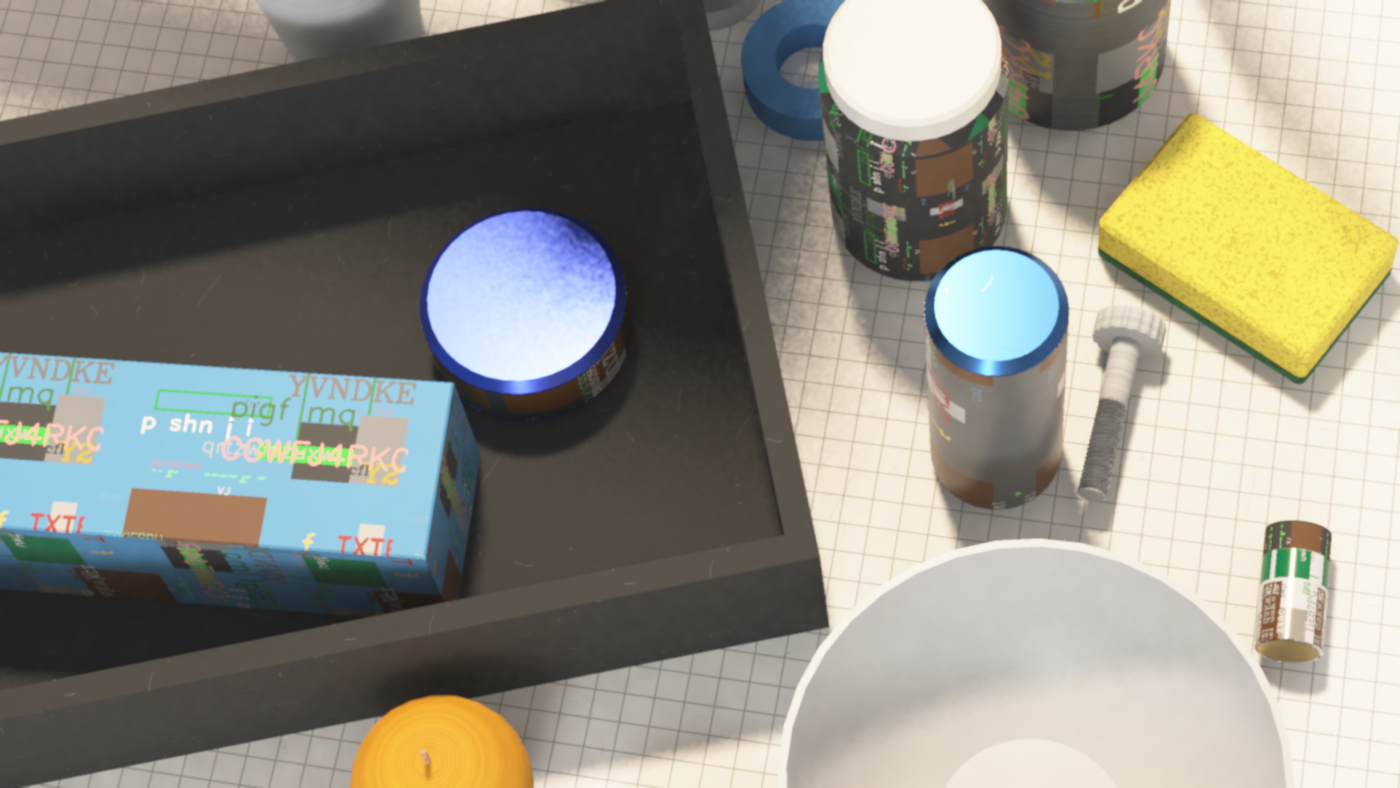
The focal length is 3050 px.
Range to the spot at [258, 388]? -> 46.9 inches
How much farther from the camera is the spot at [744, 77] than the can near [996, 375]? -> 7.5 inches
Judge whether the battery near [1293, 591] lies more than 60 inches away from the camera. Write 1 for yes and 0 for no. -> 0
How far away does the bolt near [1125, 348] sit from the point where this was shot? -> 48.2 inches
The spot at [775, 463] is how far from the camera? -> 45.6 inches
